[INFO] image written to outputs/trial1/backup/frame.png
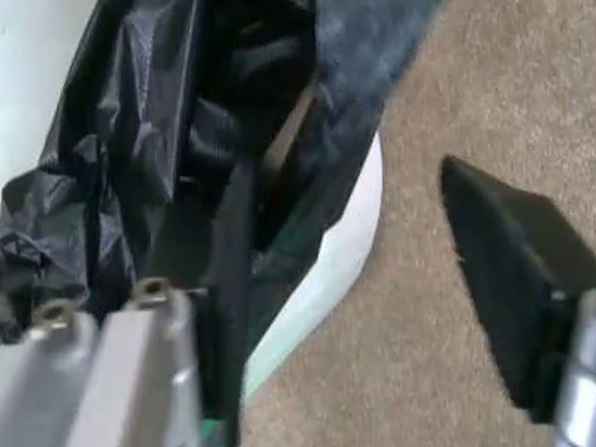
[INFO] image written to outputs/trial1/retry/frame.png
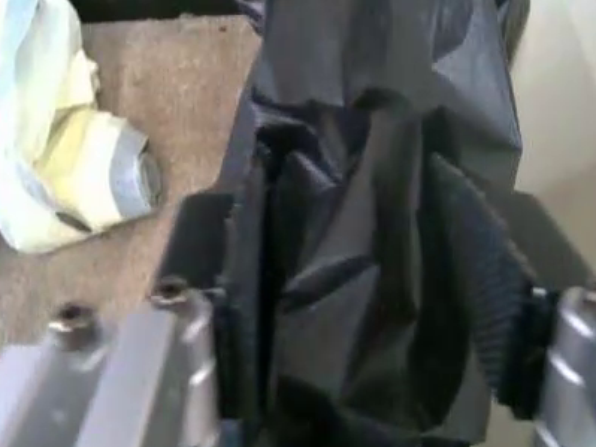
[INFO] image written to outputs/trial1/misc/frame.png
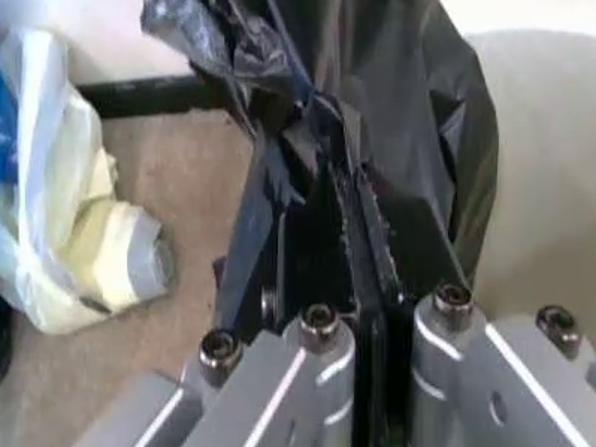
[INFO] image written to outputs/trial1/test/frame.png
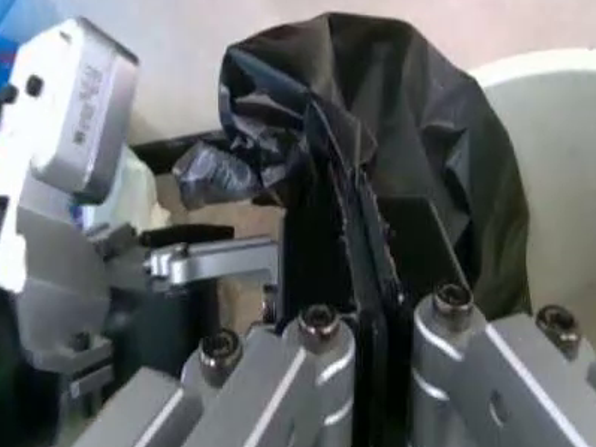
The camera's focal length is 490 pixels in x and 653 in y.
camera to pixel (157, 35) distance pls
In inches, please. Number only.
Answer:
22.5
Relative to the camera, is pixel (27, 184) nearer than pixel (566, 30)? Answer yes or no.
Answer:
yes
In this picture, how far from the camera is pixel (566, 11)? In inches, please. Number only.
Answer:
18.0
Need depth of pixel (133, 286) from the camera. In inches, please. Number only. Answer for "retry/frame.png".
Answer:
19.9
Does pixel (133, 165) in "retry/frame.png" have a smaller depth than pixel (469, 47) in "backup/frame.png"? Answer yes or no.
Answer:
no
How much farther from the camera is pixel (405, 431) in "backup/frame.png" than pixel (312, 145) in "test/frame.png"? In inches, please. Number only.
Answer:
11.2
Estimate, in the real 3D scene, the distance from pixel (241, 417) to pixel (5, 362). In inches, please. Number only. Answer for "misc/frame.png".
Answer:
25.1
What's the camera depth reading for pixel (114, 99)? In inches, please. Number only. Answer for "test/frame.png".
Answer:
6.5
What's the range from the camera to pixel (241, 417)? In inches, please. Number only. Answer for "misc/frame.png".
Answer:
2.8
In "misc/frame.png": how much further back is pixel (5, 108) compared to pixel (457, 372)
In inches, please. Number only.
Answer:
19.2
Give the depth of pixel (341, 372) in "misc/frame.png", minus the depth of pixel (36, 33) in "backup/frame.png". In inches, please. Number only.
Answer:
-9.0
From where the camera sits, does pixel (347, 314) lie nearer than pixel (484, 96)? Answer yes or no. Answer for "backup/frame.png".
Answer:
no
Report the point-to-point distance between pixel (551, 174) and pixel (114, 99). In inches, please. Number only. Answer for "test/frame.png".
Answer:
9.7
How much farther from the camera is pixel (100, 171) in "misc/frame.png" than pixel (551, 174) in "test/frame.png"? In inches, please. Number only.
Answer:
12.3
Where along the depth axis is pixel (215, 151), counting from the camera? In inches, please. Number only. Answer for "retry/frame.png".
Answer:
20.9
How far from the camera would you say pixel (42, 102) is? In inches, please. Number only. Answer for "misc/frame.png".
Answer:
21.9
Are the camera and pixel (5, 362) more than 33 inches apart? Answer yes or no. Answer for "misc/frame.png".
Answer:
no
